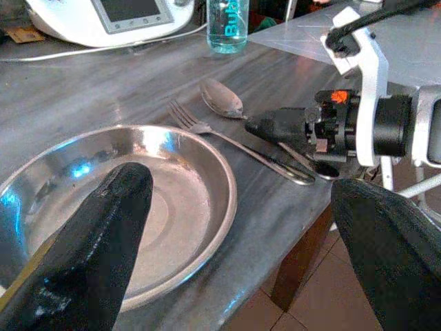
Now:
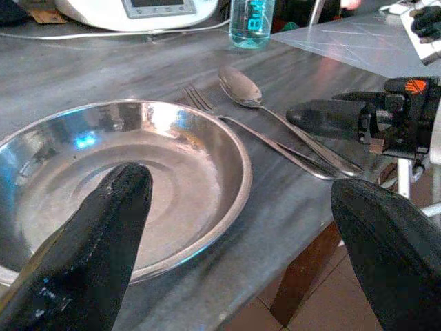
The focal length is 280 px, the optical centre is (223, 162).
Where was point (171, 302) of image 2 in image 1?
[175, 314]
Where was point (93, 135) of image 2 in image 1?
[88, 163]
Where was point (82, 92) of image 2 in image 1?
[71, 115]
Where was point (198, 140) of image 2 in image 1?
[186, 159]
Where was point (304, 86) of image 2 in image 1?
[282, 90]
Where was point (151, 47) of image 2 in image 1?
[134, 59]
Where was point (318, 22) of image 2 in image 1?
[293, 16]
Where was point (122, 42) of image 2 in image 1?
[105, 56]
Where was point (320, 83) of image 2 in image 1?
[298, 85]
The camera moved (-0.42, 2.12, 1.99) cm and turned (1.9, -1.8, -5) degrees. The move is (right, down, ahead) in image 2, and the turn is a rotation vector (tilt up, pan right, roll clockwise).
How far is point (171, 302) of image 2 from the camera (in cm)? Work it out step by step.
Same point in image 1: (175, 314)
Lens distortion: small
With the camera's turn undone = (175, 314) rotated by (-1.9, 1.8, 5) degrees = (170, 321)
Disparity in y = 321 - 302 = 19 px
Pixels from centre = 321 - 162 = 159 px
Depth = (focal length · move down - pixels from centre · move ahead) / disparity = (280 · 2.12 - 159 · 1.99) / 19 = (593.6 - 316.41) / 19 = 277.19 / 19 = 14.6 cm
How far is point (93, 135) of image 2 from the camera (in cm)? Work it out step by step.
Same point in image 1: (88, 163)
Lens distortion: small
With the camera's turn undone = (88, 163) rotated by (-1.9, 1.8, 5) degrees = (99, 161)
Disparity in y = 161 - 135 = 26 px
Pixels from centre = 161 - 162 = -1 px
Depth = (focal length · move down - pixels from centre · move ahead) / disparity = (280 · 2.12 - (-1) · 1.99) / 26 = (593.6 - (-1.99)) / 26 = 595.59 / 26 = 22.9 cm
